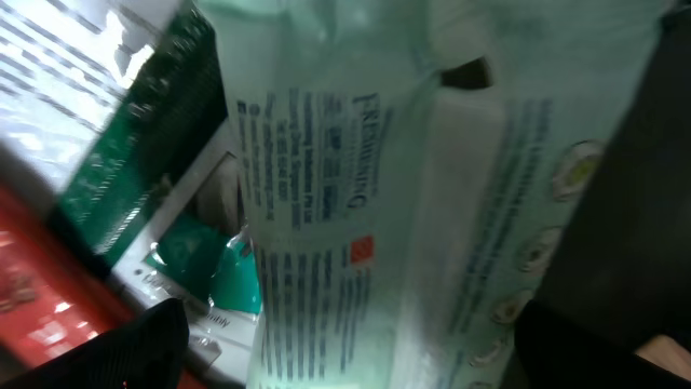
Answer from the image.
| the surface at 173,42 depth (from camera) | 7 cm |
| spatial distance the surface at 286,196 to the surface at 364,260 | 3 cm |
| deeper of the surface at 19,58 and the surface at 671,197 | the surface at 671,197 |
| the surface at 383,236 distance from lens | 9 cm |
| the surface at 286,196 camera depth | 8 cm |
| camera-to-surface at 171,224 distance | 9 cm |
